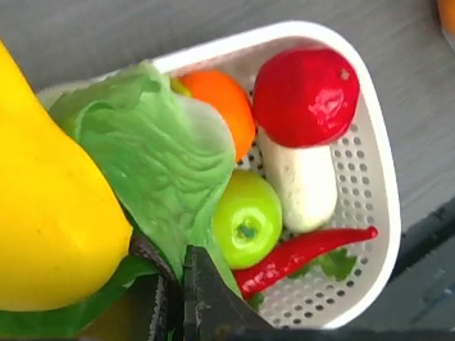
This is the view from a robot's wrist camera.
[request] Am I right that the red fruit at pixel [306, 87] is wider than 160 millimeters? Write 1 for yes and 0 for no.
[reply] 0
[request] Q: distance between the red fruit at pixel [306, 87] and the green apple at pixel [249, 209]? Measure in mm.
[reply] About 96 millimeters
